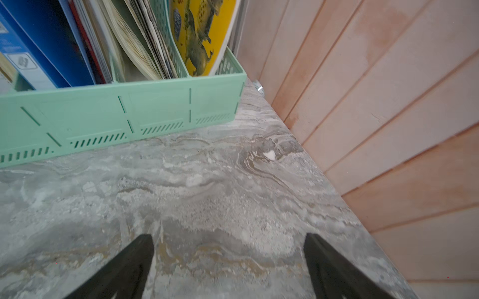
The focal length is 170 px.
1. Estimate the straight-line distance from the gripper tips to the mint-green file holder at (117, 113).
19.3 cm
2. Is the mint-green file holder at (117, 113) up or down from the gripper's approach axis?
up
